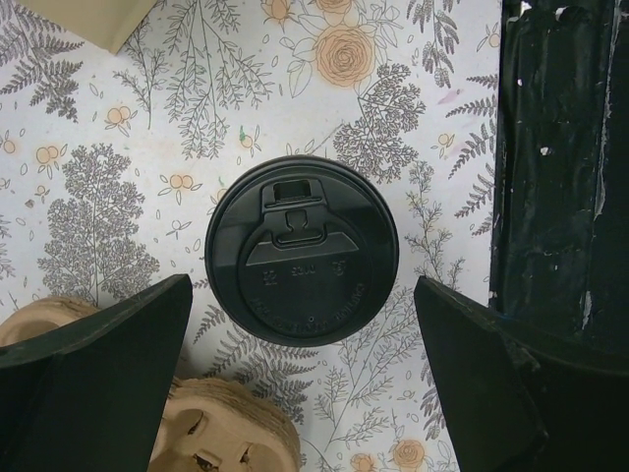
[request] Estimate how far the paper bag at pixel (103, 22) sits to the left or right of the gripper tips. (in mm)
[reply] 120mm to the left
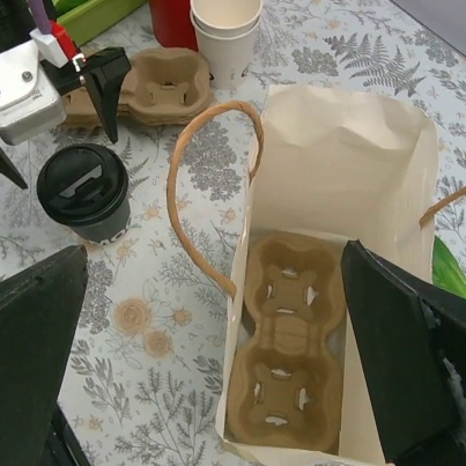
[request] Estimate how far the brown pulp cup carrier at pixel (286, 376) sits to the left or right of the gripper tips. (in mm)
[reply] 70mm to the right
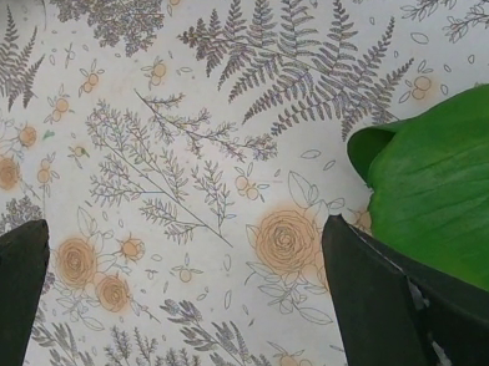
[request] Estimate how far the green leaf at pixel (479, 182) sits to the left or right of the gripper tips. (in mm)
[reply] 125mm to the right
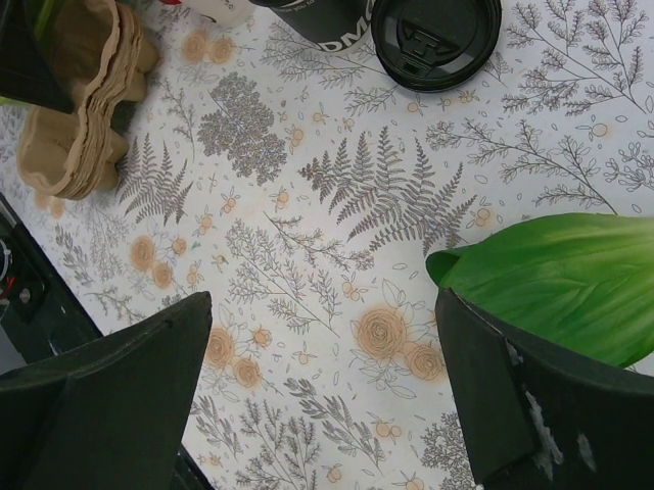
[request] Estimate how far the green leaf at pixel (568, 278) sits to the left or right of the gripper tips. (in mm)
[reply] 135mm to the right
